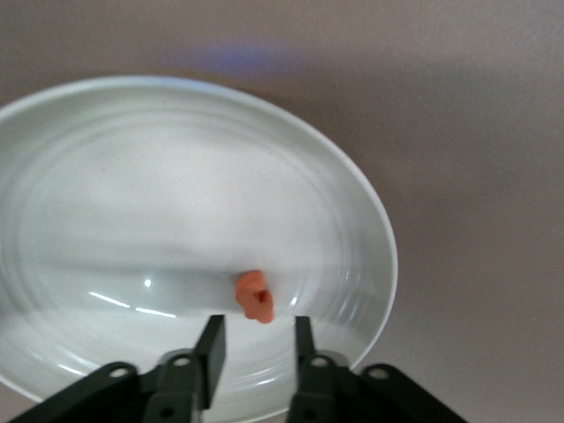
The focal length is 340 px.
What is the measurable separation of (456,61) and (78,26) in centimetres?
14.0

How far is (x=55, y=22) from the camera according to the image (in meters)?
0.116

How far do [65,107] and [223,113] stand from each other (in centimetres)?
5.2

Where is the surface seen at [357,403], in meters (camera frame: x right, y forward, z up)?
(0.023, 0.105, -0.059)

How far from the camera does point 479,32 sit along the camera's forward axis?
0.129 meters

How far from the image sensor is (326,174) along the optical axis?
0.461 feet

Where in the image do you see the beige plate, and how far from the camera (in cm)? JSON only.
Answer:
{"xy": [106, 203], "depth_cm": 14.8}

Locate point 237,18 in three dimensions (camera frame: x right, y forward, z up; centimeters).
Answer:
(-1.7, 12.0, 6.9)

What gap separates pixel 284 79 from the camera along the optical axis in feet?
0.432

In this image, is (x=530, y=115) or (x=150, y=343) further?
(x=150, y=343)

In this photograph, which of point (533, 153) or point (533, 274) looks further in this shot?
point (533, 274)

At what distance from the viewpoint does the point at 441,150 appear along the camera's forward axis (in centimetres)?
15.2

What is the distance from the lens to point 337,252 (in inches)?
6.65

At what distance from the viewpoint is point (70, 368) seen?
183 millimetres

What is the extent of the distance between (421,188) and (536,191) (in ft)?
0.199

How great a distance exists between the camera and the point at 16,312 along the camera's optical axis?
0.164 metres

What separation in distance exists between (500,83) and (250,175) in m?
0.111

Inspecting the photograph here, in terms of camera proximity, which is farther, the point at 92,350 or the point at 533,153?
the point at 92,350
